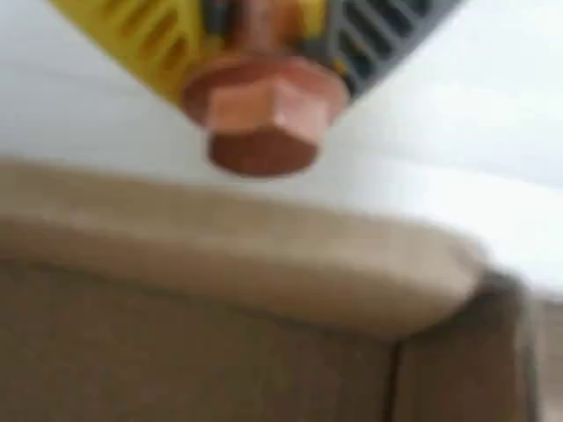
Say the depth of the surface at column 442, row 104.
Approx. 12.7 cm.
More than 24 cm between the camera and the surface at column 451, row 32? (yes/no)
No.
So how far is the surface at column 464, row 18 from the surface at column 451, row 97?
Approx. 2.4 cm.
What depth does the camera see the surface at column 431, row 52 at?
Approx. 12.5 cm.
Give me the range from the camera to the surface at column 451, row 97.
Approx. 12.7 cm.
